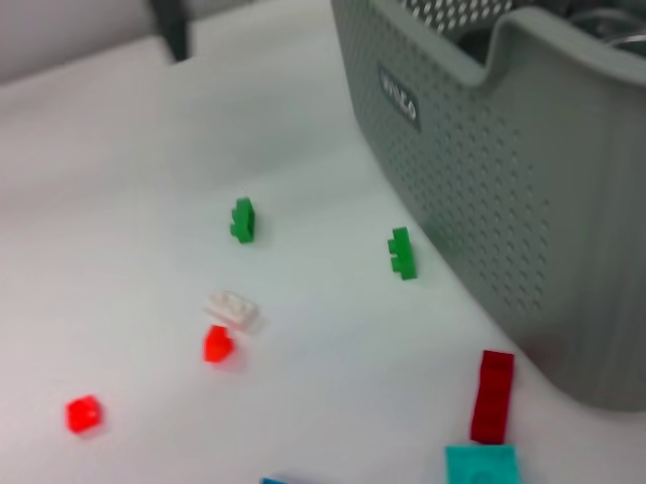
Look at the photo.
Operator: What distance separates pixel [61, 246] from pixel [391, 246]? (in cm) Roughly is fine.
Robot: 24
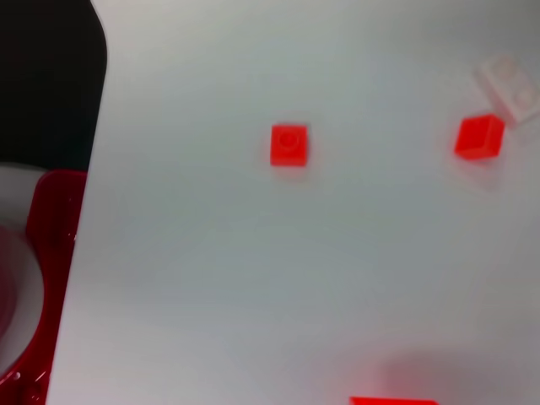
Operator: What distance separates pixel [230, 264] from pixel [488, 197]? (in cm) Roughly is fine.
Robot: 11
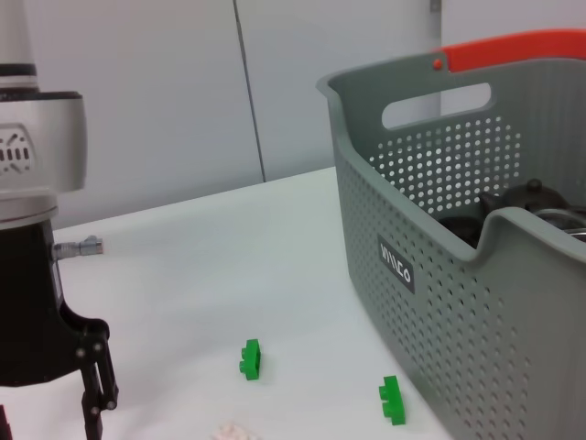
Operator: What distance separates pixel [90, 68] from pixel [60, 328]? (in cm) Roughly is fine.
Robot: 43
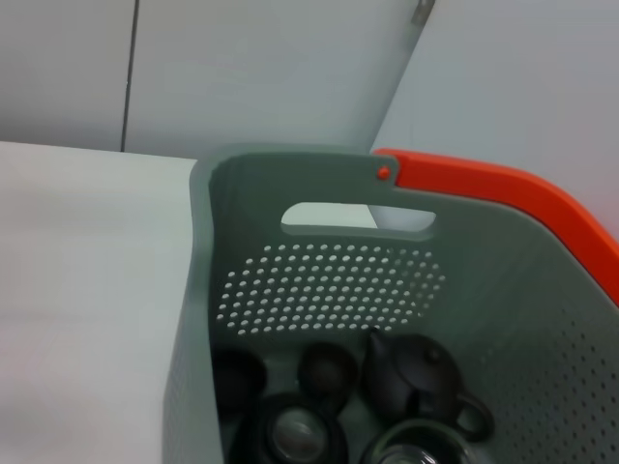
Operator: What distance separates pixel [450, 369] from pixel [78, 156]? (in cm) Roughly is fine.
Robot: 39
